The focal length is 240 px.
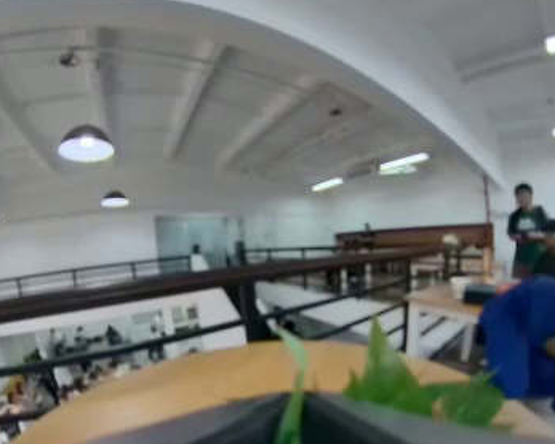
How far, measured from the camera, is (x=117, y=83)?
3.21 meters

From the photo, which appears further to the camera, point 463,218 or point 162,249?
point 162,249

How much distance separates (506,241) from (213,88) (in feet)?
21.09

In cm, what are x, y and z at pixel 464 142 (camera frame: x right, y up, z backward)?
(220.4, 105.7, -245.8)

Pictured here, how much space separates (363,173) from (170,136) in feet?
15.64

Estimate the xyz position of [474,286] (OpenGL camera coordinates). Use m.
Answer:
(0.938, -0.269, -0.910)

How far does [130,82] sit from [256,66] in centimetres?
189.7

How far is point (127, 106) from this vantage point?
12.586 feet

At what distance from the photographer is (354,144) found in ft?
18.95

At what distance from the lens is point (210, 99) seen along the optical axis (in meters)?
4.12

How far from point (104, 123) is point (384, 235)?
22.736 ft

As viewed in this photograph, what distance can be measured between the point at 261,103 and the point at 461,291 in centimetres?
438.8

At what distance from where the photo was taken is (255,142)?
5626 mm

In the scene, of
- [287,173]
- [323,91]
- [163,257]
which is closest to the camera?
[323,91]

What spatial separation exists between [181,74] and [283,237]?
5.36m

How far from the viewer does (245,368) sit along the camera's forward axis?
56.3 centimetres

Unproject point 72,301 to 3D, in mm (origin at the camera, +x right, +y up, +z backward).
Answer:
(-662, -219, -617)

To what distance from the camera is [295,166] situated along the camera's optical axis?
724.2 cm

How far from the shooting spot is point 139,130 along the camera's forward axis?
4689mm

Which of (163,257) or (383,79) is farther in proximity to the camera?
(163,257)

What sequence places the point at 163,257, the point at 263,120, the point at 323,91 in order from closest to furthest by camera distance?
the point at 323,91
the point at 263,120
the point at 163,257

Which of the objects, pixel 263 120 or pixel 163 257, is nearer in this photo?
pixel 263 120

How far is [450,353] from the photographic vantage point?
1.68 metres
